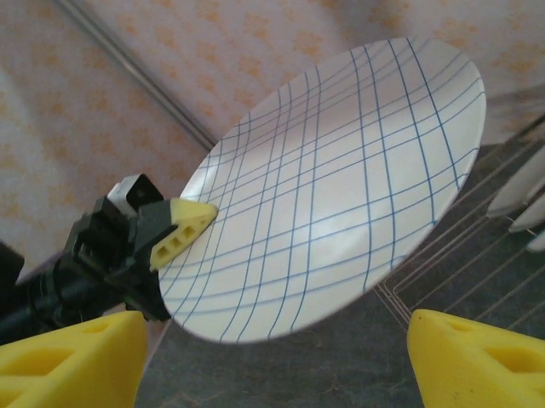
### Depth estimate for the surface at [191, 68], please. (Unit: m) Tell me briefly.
The surface at [191, 68] is at a depth of 0.728 metres.

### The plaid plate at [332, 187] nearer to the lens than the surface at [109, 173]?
yes

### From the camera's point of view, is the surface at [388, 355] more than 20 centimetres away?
yes

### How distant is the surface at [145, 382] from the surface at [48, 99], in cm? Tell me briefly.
The surface at [145, 382] lies at a distance from the surface at [48, 99] of about 62.5 centimetres.

